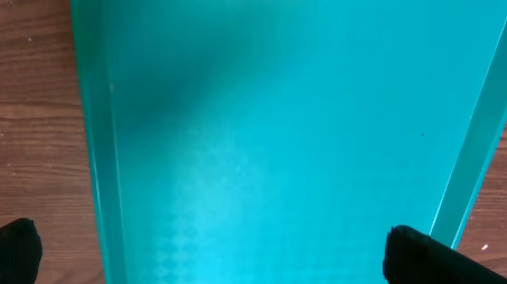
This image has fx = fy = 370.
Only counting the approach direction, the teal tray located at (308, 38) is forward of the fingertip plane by 0.17 m.
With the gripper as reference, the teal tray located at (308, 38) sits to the right.
